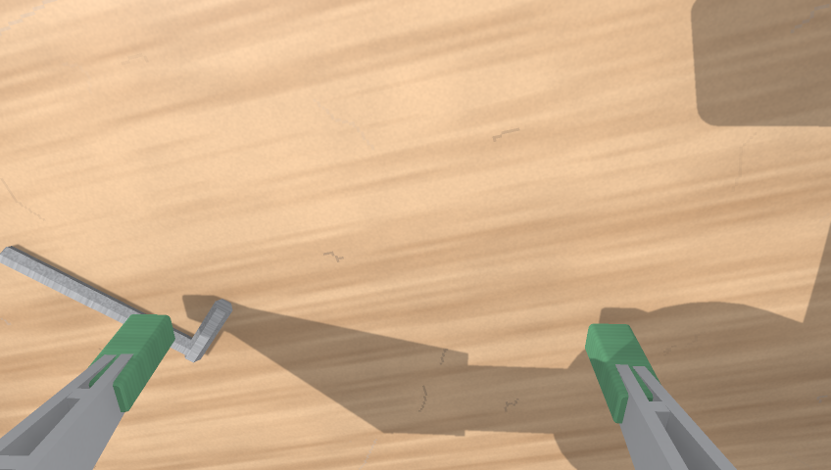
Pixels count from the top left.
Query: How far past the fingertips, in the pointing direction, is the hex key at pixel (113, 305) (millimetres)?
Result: ~10 mm
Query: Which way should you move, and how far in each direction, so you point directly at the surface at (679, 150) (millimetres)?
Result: right: 64 mm, up: 43 mm
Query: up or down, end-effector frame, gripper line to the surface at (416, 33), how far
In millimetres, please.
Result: up: 66 mm
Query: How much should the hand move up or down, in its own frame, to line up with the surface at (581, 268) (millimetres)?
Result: up: 12 mm
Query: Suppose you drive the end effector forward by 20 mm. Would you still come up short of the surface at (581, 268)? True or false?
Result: false
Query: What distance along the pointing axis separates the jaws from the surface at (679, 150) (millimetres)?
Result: ~8 mm
